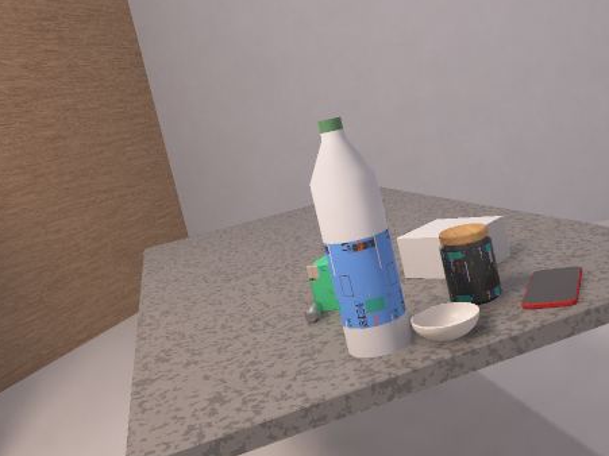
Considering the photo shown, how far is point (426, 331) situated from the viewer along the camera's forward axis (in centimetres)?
86.6

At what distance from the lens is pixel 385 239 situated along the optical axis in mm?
882

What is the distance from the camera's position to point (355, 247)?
2.839 ft

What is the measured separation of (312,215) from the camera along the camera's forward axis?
2.218 meters

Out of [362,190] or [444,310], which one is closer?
[362,190]

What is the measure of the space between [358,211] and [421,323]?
7.37 inches

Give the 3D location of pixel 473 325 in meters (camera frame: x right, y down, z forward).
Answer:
(0.216, 0.125, 0.868)

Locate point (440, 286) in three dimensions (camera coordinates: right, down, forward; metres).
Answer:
(0.224, 0.097, 1.117)

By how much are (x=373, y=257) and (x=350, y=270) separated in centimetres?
3.4

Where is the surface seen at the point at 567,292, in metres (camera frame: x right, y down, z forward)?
(0.361, 0.089, 0.920)

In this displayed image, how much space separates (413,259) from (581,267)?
11.44 inches

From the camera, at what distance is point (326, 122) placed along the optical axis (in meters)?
0.868

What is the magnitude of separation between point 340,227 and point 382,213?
62mm

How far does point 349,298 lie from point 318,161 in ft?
0.597

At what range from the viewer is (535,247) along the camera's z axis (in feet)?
3.956

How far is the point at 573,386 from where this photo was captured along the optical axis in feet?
7.035

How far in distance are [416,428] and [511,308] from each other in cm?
131.8

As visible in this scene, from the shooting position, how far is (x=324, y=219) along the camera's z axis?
87.7cm

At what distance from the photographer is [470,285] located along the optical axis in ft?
3.198
